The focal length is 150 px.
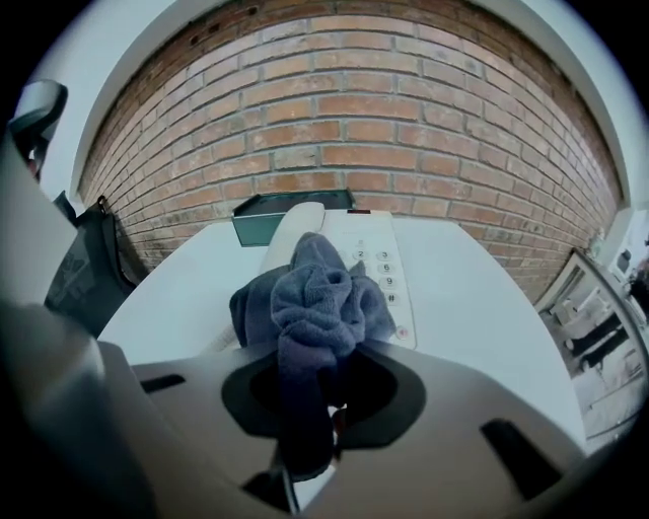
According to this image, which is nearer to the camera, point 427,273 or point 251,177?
point 427,273

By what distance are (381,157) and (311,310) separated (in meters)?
0.384

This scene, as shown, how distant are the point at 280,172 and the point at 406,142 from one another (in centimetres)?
32.1

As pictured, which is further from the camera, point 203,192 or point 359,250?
point 203,192

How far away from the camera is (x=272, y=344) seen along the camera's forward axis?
8.4 cm

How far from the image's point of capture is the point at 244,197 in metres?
0.407

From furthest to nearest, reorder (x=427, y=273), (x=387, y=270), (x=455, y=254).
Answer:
1. (x=455, y=254)
2. (x=427, y=273)
3. (x=387, y=270)

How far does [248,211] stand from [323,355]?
0.319 m

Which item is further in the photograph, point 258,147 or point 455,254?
point 258,147

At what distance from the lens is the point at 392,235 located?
0.201 metres

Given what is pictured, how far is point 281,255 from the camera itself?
0.500ft

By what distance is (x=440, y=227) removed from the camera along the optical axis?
0.355 m

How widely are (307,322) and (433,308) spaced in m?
0.185

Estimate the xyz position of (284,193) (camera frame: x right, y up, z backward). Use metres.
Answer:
(-0.115, 0.176, -0.380)

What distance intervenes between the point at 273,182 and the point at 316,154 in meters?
0.139

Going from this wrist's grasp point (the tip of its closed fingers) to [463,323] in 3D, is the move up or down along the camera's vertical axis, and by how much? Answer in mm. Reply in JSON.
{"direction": "down", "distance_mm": 32}

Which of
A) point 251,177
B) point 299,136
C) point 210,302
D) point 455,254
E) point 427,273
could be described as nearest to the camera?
point 210,302

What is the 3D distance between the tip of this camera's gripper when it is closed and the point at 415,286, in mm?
176

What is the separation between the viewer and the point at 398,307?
140mm

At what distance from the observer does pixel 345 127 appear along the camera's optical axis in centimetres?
28.4

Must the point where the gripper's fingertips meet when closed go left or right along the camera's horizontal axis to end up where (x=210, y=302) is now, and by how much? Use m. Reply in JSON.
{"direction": "left", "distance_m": 0.176}

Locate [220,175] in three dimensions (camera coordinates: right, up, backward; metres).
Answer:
(-0.320, 0.250, -0.369)

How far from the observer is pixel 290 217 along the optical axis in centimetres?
19.7

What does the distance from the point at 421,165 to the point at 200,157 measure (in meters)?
0.625

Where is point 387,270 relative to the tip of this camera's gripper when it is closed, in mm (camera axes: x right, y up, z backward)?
(75, 41, -59)

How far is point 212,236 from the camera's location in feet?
1.258

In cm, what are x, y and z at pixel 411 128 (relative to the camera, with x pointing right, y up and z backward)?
(19.3, 30.4, -26.3)
